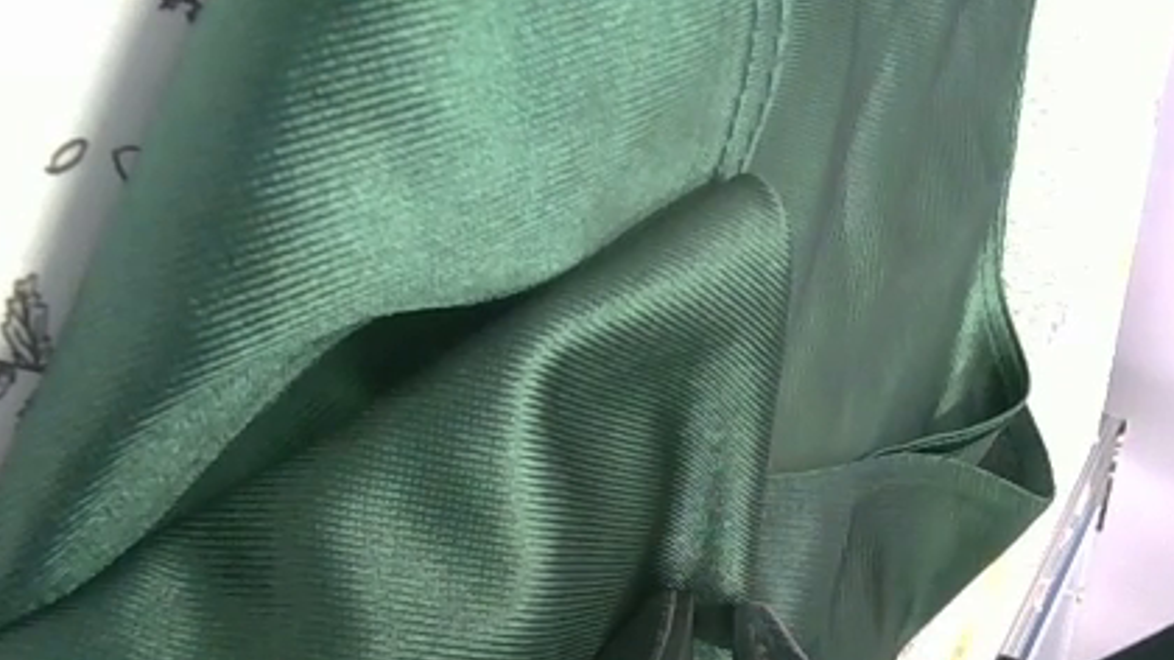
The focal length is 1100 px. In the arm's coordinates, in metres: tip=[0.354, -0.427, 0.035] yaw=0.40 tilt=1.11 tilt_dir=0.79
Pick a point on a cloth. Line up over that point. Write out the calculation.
Cloth: at (543, 275)
Where the gripper would land: (706, 620)
Offset right in the picture ~ -0.020 m
Offset up in the picture ~ 0.053 m
Picture right, in the arm's axes = (cos(yaw), sin(yaw)) = (cos(0.40), sin(0.40)) = (0.921, 0.389)
Picture up, in the arm's axes = (-sin(yaw), cos(yaw)) = (-0.389, 0.921)
Move = offset right * picture right + offset up * picture up = -0.020 * (0.921, 0.389) + 0.053 * (-0.389, 0.921) = (-0.039, 0.041) m
Goal = tip + move = (0.354, -0.427) + (-0.039, 0.041) = (0.315, -0.386) m
Length of the move = sqrt((-0.039)**2 + 0.041**2) = 0.057 m
Lined up to begin with (within 0.02 m)? 0.057 >= 0.02, so no
